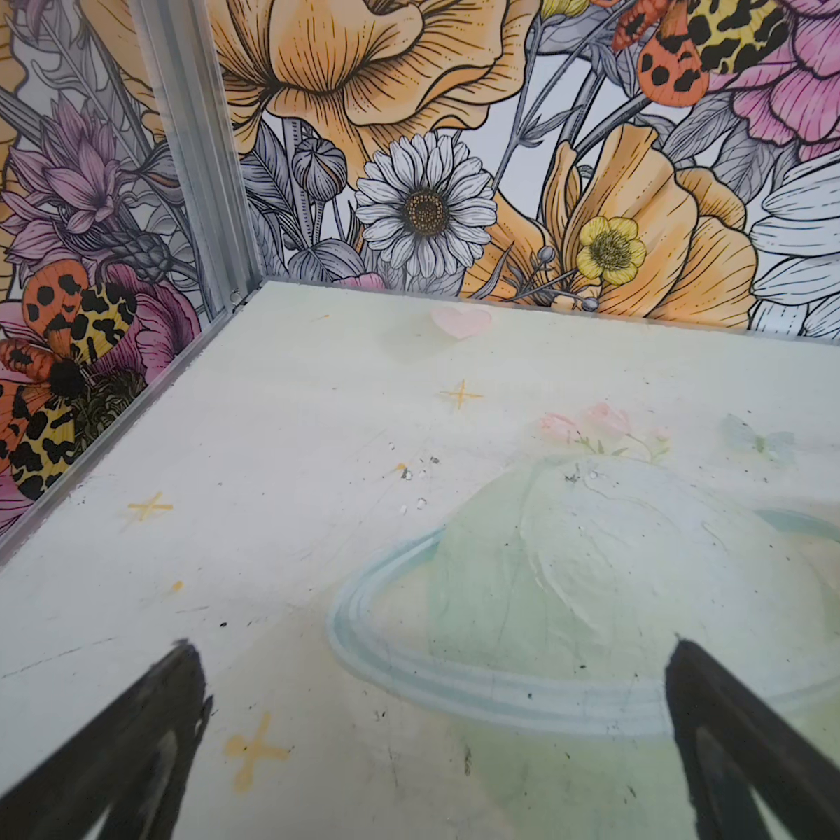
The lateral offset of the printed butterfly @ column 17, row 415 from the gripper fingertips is 260 mm to the left.
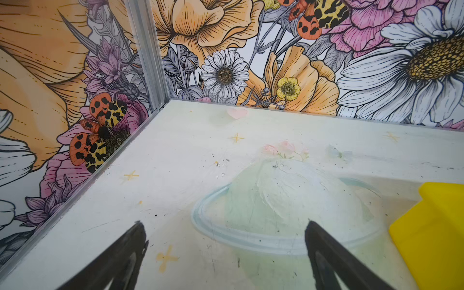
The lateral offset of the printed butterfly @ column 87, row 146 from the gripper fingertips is 256 mm to the left.
